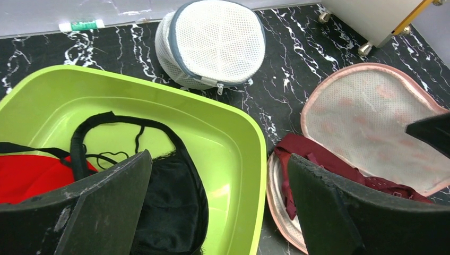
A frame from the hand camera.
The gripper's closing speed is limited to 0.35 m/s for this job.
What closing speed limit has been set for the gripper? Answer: The gripper's closing speed is limited to 0.35 m/s.
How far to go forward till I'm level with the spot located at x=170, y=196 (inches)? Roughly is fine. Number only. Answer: 2
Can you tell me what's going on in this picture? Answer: Dark gripper fingers reach over a black marbled surface with a green tub holding black and red fabric items, a rounded white mesh case, and an open mesh-lined case with dark red fabric.
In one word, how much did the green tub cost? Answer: Unknown
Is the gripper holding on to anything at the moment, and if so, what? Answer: It doesn't appear to be holding anything, as its dark fingers look spread apart.
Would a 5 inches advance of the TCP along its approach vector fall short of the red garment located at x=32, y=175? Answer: nope
